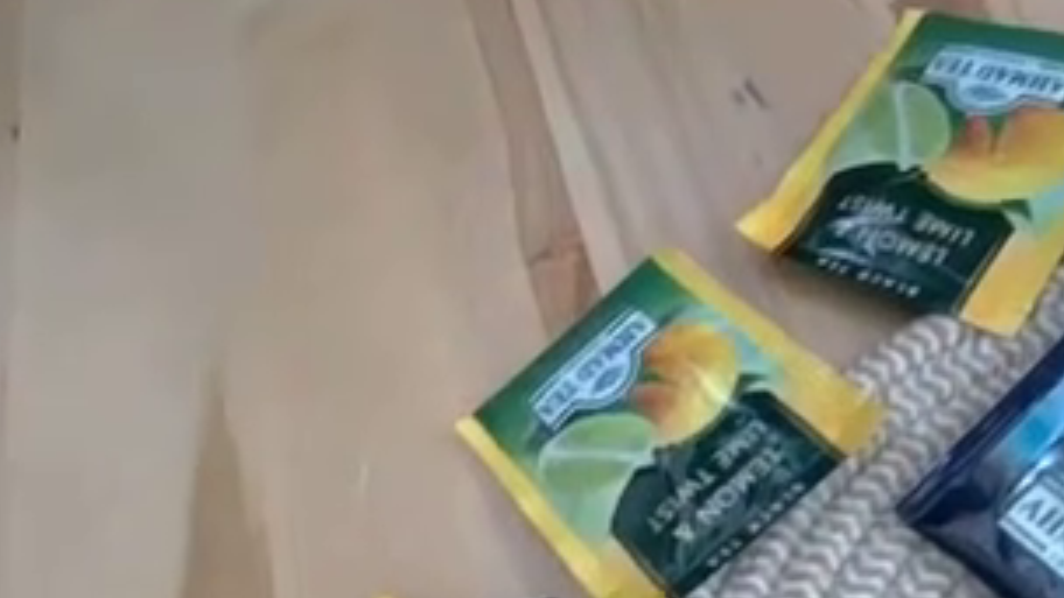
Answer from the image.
Q: is the lemon-lime sachet at (673, 417) over 5 inches wide
(Y/N)
A: N
Q: How far is the lemon-lime sachet at (673, 417) from where the picture was taken? Reply in plain English.
A: Roughly 9.4 inches from the viewpoint.
